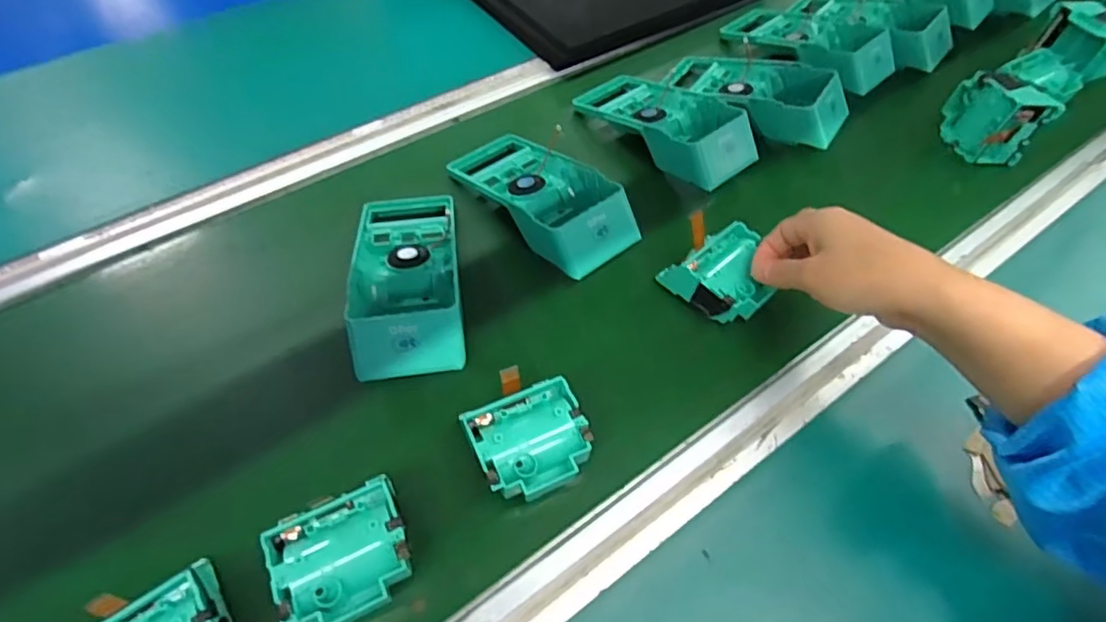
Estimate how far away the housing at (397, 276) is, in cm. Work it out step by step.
Opposite edges: (394, 200), (409, 376)
True size ≈ 14.3 cm
Size in pixels = sqrt((409 - 394)^2 + (376 - 200)^2) = 177 px
Focal length ≈ 580 px
Depth = focal length * true size / size in pixels = 580 * 14.3 / 177 = 46.9 cm
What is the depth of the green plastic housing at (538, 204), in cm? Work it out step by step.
Opposite edges: (490, 141), (616, 256)
True size ≈ 15.3 cm
Size in pixels = sqrt((616 - 490)^2 + (256 - 141)^2) = 171 px
Depth = focal length * true size / size in pixels = 580 * 15.3 / 171 = 51.9 cm
